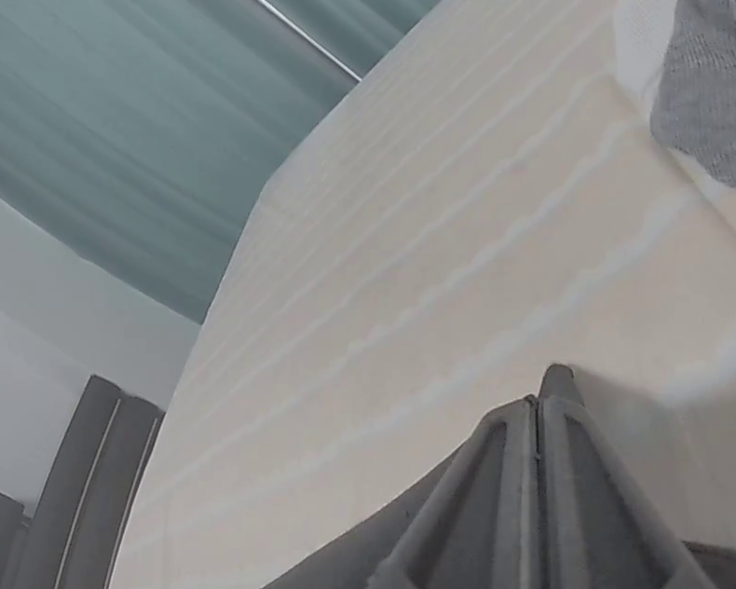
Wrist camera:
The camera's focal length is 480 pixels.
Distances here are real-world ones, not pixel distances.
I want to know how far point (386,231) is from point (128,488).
2181 mm.
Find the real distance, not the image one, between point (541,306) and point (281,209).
831 mm.
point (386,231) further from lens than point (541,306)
Yes.
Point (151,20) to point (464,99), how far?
1505 mm.
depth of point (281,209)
1014 mm.
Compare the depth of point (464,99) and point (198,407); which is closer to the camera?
Point (464,99).
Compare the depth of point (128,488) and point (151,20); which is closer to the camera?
Point (151,20).
